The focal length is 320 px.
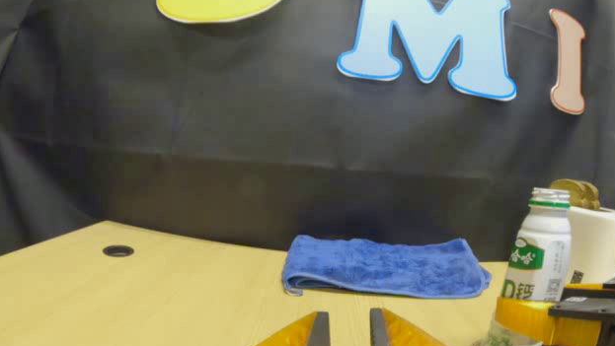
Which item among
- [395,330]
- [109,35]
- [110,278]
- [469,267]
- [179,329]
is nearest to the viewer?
[395,330]

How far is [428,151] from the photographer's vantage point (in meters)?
0.585

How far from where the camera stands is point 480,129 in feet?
1.889

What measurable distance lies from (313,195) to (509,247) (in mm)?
462

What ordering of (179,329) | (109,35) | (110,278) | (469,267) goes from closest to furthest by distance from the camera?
(179,329) < (110,278) < (469,267) < (109,35)

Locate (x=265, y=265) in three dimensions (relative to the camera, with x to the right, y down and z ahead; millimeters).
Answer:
(-79, 188, 542)

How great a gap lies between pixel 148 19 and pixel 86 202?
1.577ft

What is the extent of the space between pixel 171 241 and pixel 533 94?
87.5cm

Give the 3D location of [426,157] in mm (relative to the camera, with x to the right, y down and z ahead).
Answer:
(233, -36, 586)

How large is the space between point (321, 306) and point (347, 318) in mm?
50

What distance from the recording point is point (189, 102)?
584mm

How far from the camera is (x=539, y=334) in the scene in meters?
0.169

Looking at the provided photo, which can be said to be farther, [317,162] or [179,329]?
[317,162]

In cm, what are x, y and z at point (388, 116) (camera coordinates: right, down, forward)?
(15.4, -12.5, 58.7)

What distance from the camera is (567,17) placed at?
1.774 feet

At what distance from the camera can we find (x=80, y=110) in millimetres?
547

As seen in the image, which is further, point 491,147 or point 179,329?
point 491,147

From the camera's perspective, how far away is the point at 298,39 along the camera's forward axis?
0.583 meters

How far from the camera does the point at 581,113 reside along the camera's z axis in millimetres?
552

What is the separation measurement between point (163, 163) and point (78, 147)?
0.728 feet

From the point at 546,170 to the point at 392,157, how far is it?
37.4 cm

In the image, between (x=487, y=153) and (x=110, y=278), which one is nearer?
(x=110, y=278)

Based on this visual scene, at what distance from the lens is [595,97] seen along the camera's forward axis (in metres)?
0.544
